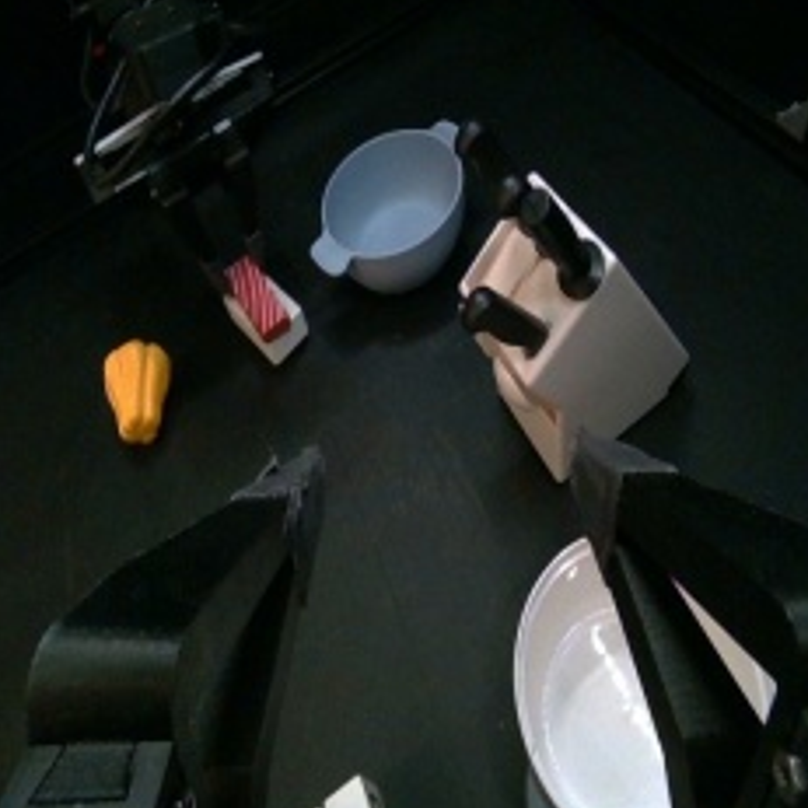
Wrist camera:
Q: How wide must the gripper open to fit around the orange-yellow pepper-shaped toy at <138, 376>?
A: about 4.5 centimetres
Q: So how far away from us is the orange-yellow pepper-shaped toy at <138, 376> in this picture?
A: about 42.8 centimetres
